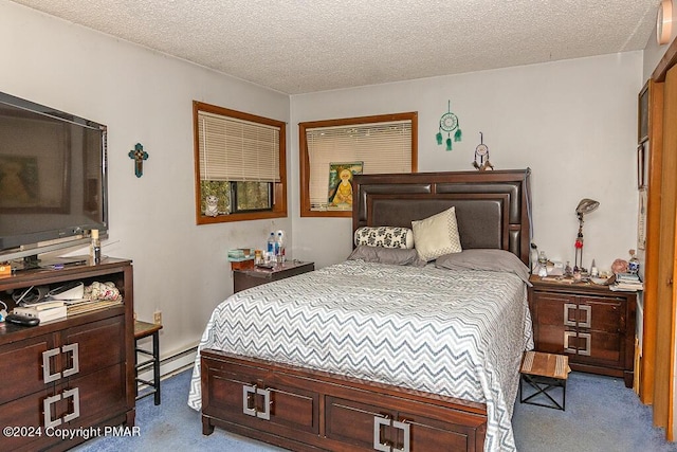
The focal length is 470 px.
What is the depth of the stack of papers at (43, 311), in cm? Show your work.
Opposite edges: (13, 313), (66, 306)
Actual size parallel to the image plane ≈ 28.8 cm
Size in the image = √((66 − 13)² + (313 − 306)²) = 53 px
Distance = focal length × actual size ÷ size in the image = 470 × 28.8 ÷ 53 = 255.4 cm
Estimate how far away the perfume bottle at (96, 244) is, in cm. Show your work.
Opposite edges: (95, 229), (96, 264)
Actual size parallel to the image plane ≈ 21.9 cm
Size in the image = √((96 − 95)² + (264 − 229)²) = 35 px
Distance = focal length × actual size ÷ size in the image = 470 × 21.9 ÷ 35 = 294.1 cm
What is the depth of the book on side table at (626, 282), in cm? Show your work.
Opposite edges: (609, 285), (643, 286)
Actual size parallel to the image plane ≈ 25.6 cm
Size in the image = √((643 − 609)² + (286 − 285)²) = 34 px
Distance = focal length × actual size ÷ size in the image = 470 × 25.6 ÷ 34 = 353.9 cm
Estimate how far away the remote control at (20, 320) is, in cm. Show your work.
Opposite edges: (5, 318), (39, 323)
Actual size parallel to the image plane ≈ 18.1 cm
Size in the image = √((39 − 5)² + (323 − 318)²) = 34 px
Distance = focal length × actual size ÷ size in the image = 470 × 18.1 ÷ 34 = 250.2 cm
